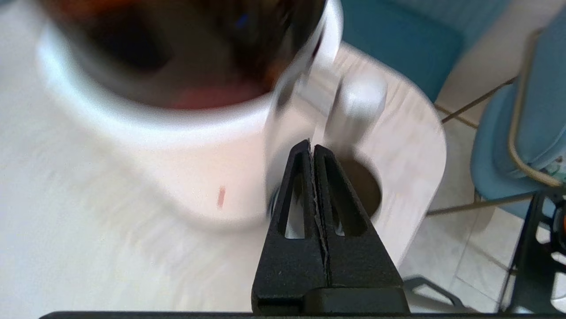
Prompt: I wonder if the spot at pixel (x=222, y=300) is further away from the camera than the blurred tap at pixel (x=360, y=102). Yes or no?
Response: yes

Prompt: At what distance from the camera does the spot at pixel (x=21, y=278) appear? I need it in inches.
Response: around 13.7 inches

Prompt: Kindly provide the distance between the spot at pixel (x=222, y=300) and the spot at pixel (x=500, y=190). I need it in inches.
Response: around 32.6 inches

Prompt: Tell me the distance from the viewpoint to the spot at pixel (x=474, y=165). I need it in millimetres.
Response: around 913 millimetres

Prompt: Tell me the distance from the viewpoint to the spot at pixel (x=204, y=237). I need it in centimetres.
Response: around 37.6 centimetres

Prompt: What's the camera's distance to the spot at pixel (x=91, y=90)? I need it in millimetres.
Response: around 183 millimetres

